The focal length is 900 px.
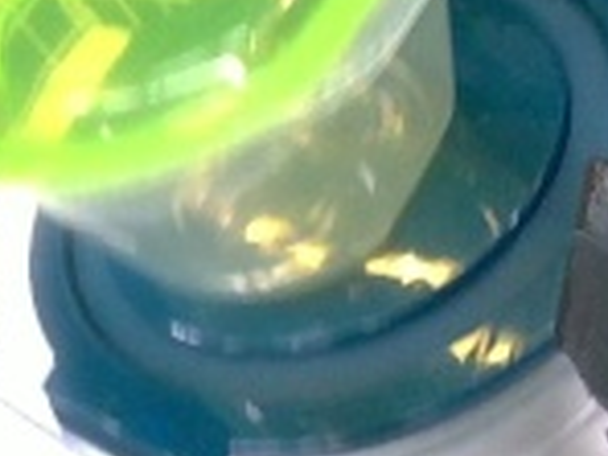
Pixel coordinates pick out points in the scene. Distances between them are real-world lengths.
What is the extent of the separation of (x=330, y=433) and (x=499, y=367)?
0.102 ft

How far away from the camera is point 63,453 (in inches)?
20.19

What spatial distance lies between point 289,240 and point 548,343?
0.049 meters

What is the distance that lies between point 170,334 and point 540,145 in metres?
0.082

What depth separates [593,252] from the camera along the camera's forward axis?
100 mm

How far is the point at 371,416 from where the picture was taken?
0.161 metres

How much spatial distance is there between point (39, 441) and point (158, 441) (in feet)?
1.271

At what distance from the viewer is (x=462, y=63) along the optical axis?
0.650 ft

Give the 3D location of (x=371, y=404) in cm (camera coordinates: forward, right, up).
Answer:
(16.2, 1.1, -3.1)

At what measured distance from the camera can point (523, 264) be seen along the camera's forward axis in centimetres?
16.7

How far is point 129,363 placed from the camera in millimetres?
186

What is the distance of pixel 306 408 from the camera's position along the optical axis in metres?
0.166

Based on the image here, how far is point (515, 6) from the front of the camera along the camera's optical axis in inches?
8.01

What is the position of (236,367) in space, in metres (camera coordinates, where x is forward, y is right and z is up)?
(0.176, -0.014, -0.027)

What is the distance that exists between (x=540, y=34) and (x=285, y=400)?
0.311ft

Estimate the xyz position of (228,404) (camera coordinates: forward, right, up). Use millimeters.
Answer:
(173, -15, -34)

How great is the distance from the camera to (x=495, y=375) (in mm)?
158
